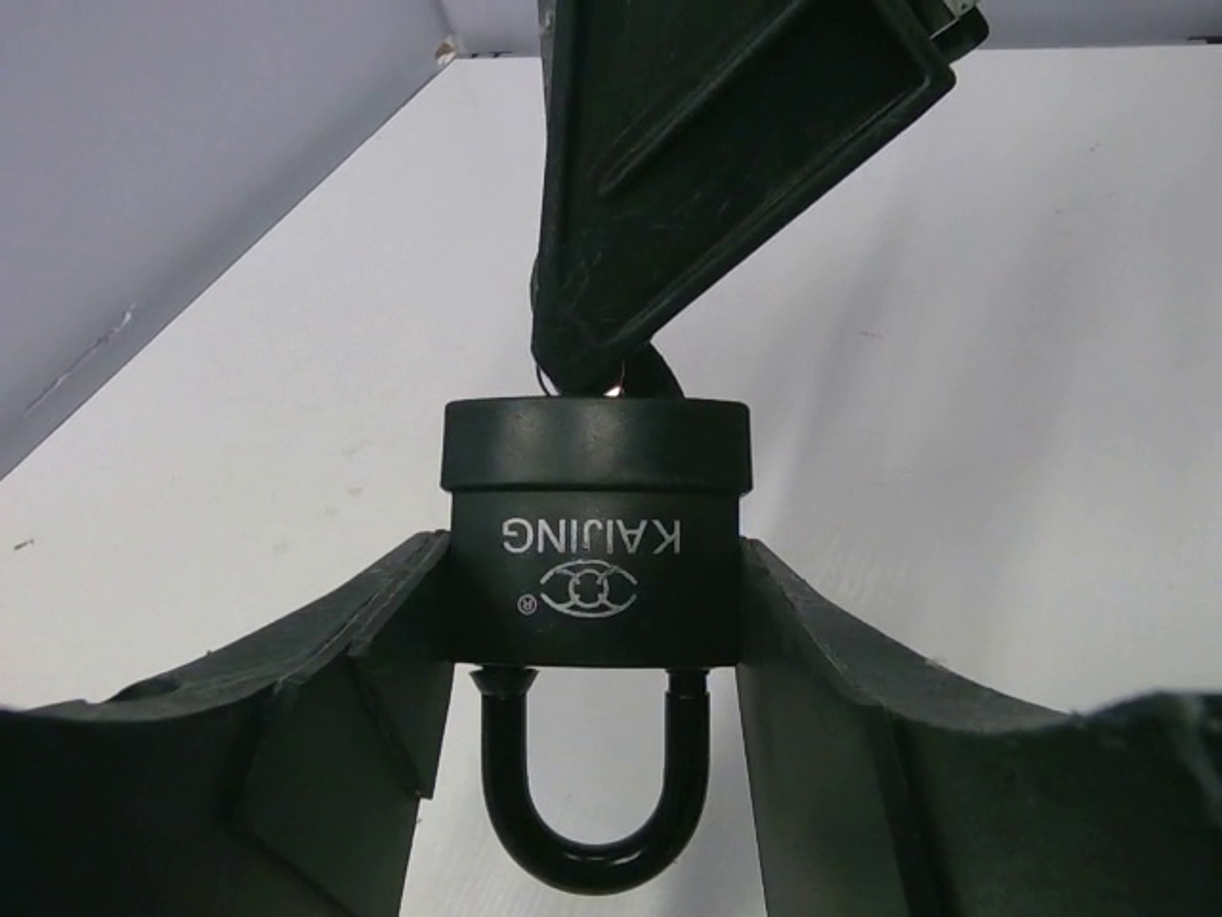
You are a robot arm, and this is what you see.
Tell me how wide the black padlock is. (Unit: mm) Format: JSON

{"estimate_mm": 51}

